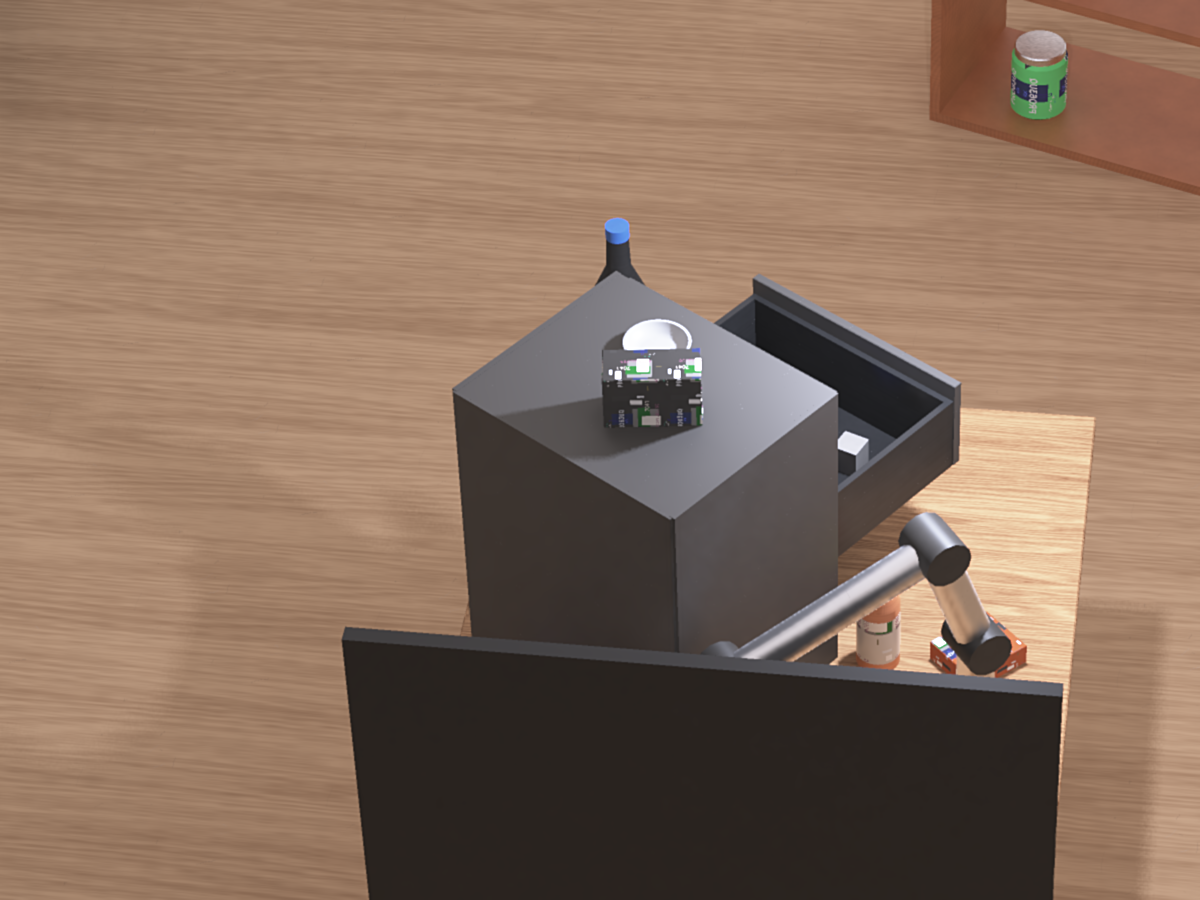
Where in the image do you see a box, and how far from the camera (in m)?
(652, 387), 4.878 m

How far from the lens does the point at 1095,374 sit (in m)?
6.54

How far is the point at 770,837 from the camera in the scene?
15.397 feet

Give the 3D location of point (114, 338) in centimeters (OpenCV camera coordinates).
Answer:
(-75.0, -17.2, 668.4)

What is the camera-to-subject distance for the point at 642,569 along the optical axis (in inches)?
192.58

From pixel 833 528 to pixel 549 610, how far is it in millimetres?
347

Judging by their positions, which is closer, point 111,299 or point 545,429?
point 545,429

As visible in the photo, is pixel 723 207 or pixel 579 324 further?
pixel 723 207

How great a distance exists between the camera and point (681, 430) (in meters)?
4.91

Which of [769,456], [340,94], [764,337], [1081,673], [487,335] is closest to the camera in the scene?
[769,456]

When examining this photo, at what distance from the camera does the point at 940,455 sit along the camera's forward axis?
5227 mm

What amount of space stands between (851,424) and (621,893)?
2.618 feet

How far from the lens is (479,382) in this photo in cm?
498.6

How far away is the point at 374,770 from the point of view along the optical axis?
4.72 meters

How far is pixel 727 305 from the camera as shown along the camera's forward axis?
669.0cm

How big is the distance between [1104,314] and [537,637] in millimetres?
1786

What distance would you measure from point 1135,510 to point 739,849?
1.75m

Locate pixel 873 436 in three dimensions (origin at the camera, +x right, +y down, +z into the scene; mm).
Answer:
(335, -17, 5302)
